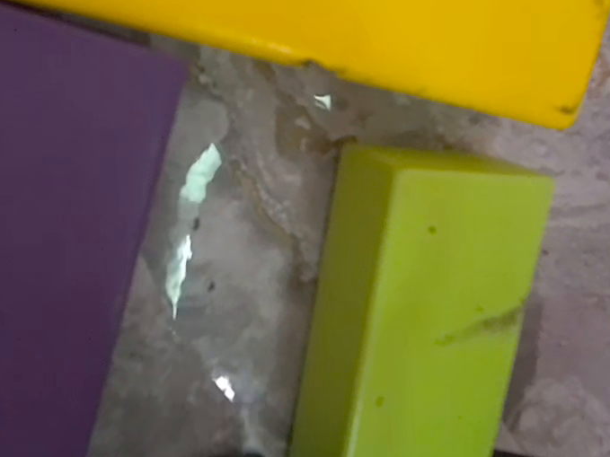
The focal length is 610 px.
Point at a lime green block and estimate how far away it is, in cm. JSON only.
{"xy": [437, 223], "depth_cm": 8.3}
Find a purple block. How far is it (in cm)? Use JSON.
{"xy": [19, 110], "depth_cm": 5.9}
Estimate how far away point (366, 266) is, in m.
0.08
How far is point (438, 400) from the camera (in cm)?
9.0
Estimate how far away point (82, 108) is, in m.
0.06
